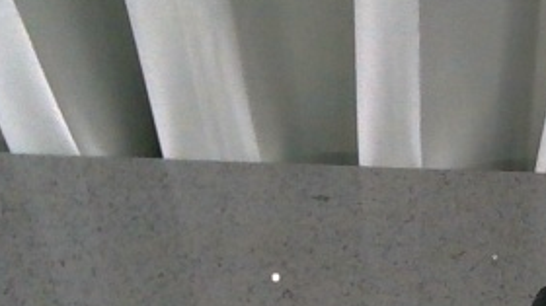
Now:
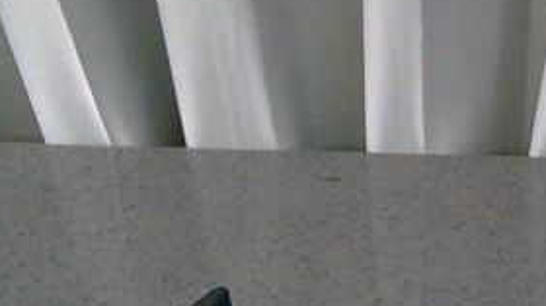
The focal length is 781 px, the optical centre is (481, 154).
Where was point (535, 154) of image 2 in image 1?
[542, 170]
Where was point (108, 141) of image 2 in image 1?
[76, 150]
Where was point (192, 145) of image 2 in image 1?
[167, 155]
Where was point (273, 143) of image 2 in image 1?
[256, 154]
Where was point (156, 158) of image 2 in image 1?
[128, 171]
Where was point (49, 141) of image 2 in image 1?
[13, 150]
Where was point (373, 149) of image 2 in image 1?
[366, 162]
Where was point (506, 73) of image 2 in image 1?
[511, 81]
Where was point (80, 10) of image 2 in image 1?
[39, 12]
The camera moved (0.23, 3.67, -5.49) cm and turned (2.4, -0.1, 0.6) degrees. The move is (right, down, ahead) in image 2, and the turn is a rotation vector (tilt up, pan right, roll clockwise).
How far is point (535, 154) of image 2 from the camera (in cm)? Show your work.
Match in image 1: (542, 170)
Lens distortion: small
Corrected for the turn = (542, 170) rotated by (-2.4, 0.1, -0.6) degrees = (544, 202)
Parallax in y = 202 - 154 = 48 px
Pixels from centre = 202 - 154 = 48 px
Depth = (focal length * move down - pixels from centre * move ahead) / parallax = (781 * 3.67 - 48 * (-5.49)) / 48 = (2866.27 - (-263.52)) / 48 = 3129.79 / 48 = 65.2 cm
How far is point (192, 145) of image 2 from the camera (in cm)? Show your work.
Match in image 1: (167, 155)
Lens distortion: small
Corrected for the turn = (167, 155) rotated by (-2.4, 0.1, -0.6) degrees = (168, 191)
Parallax in y = 191 - 145 = 46 px
Pixels from centre = 191 - 154 = 37 px
Depth = (focal length * move down - pixels from centre * move ahead) / parallax = (781 * 3.67 - 37 * (-5.49)) / 46 = (2866.27 - (-203.13)) / 46 = 3069.4 / 46 = 66.7 cm
